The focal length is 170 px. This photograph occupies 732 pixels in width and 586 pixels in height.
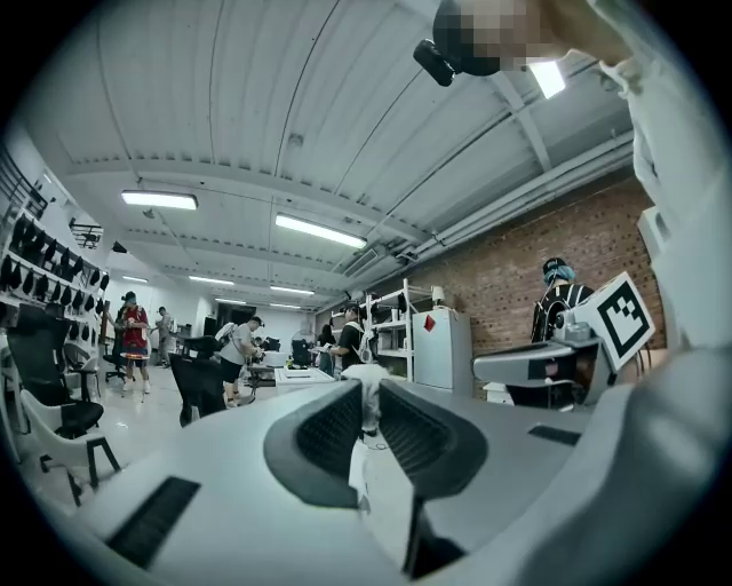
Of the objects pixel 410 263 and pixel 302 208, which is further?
pixel 410 263

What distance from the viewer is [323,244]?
308.9 centimetres

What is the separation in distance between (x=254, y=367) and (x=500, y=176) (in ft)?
15.00

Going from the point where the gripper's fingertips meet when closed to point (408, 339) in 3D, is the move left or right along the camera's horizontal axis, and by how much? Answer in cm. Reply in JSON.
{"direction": "right", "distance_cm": 53.0}

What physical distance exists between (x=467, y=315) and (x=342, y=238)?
1.89m

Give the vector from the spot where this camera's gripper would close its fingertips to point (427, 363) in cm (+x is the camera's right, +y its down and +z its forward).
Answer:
(69.1, 73.9, 172.5)

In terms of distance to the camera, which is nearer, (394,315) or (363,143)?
(363,143)

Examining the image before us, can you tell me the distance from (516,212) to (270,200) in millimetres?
3013

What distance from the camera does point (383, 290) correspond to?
384.9 cm

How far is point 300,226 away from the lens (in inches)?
76.36

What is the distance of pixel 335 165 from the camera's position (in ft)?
5.08

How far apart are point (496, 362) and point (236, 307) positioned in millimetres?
6474

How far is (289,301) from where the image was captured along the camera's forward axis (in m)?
4.94

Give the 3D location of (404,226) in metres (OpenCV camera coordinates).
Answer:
(0.570, -1.019, 2.438)

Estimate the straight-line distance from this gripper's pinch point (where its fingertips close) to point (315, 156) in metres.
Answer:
2.02

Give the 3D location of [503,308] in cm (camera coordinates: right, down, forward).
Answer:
(159.9, 16.5, 168.9)

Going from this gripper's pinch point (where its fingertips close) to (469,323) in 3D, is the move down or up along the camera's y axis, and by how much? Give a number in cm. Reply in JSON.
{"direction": "down", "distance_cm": 31.4}

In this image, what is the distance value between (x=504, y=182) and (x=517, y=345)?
1.92 meters

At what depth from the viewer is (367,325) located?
2919 millimetres

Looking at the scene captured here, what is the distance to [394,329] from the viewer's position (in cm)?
322.7

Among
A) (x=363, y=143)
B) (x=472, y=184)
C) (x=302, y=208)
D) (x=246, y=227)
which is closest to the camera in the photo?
(x=363, y=143)

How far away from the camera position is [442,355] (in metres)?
1.69

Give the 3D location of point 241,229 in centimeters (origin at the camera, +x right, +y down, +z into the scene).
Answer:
(-210.8, -110.3, 245.9)

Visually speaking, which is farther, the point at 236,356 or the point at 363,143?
the point at 236,356

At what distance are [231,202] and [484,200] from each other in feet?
11.31

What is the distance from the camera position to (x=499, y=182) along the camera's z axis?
61.34 inches

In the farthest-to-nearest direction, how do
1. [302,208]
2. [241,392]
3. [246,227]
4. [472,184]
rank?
[241,392]
[246,227]
[302,208]
[472,184]
